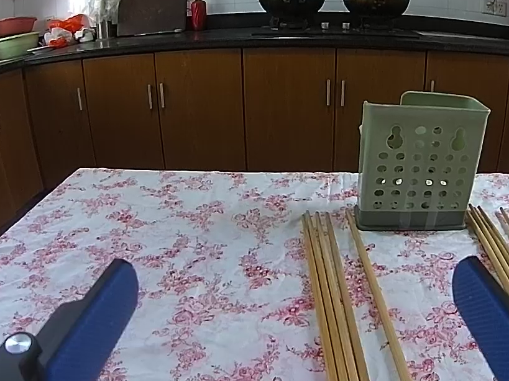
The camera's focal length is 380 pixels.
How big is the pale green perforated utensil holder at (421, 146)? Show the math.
True size ≈ 15.2 cm
Edge pixels: (418, 229), (427, 91)
Size in pixels = √((427 − 418)² + (229 − 91)²) = 138 px
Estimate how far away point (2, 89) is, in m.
1.338
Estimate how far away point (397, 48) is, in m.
1.442
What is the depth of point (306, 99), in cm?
152.2
